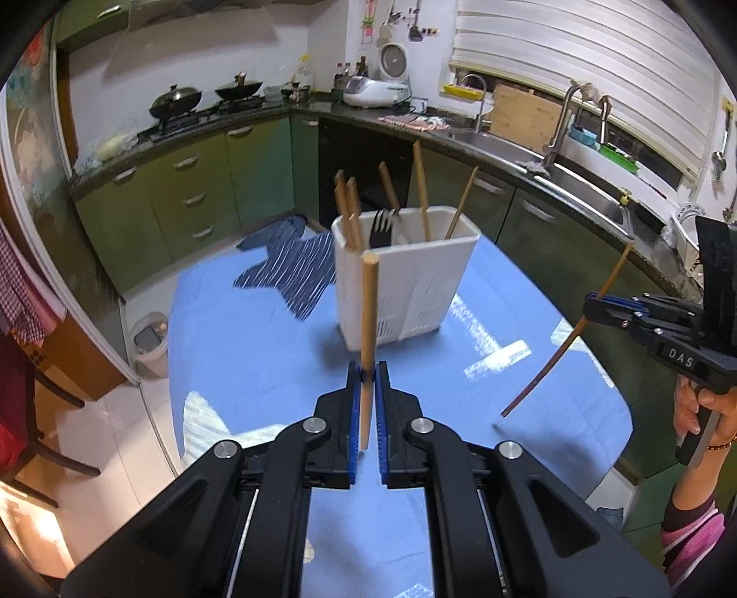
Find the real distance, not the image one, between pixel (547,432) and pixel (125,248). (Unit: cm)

176.1 cm

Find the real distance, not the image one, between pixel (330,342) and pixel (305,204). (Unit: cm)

153.0 cm

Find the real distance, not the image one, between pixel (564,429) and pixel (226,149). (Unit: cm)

166.1 cm

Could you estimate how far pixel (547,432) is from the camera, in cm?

27.7 cm

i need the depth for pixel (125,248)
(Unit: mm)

1079 mm

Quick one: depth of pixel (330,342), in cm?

36.0 cm

